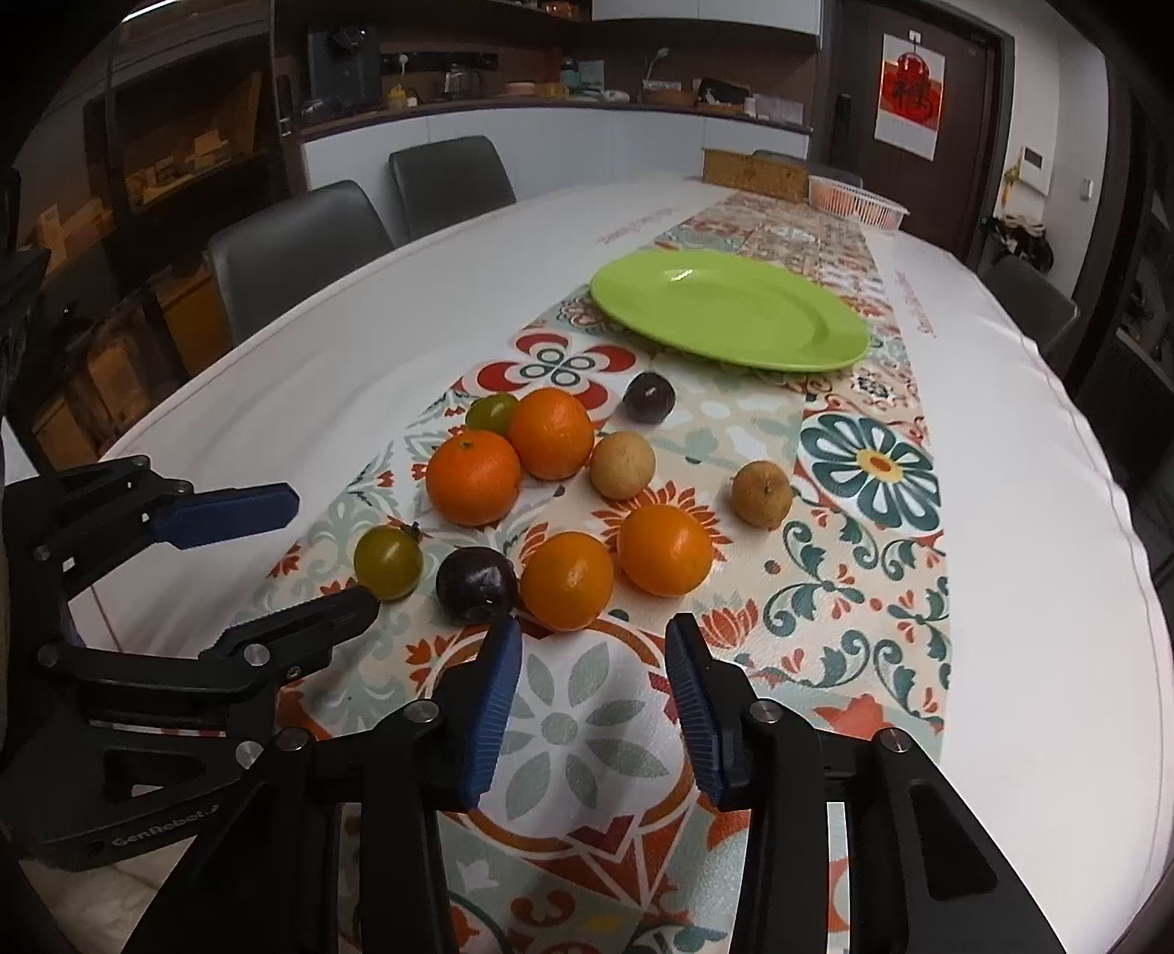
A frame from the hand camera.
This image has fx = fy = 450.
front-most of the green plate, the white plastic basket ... The green plate.
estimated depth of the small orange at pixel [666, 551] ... 15.1 cm.
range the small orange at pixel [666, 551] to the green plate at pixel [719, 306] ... 25.7 cm.
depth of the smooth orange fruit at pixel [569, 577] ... 14.4 cm.
